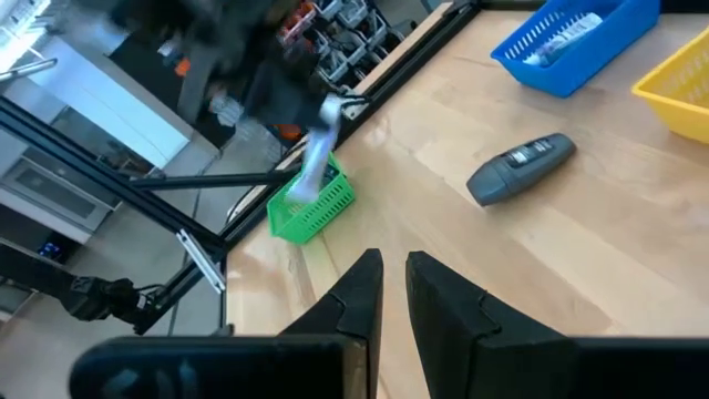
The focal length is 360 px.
(1) depth from camera for the point at x=53, y=207
[mm]
Solution: Roughly 4442mm.
(2) The point at x=307, y=18 and the point at x=399, y=372: which is further from the camera?
Solution: The point at x=307, y=18.
(3) Find the depth of the point at x=165, y=248. [mm]
Solution: Roughly 3310mm.
(4) Checking: how far is the point at x=399, y=372 from the point at x=499, y=212? [mm]
Solution: Roughly 192mm.
(5) Compare the depth of the point at x=439, y=244 and the point at x=76, y=144. Which is farther?
Solution: The point at x=76, y=144.
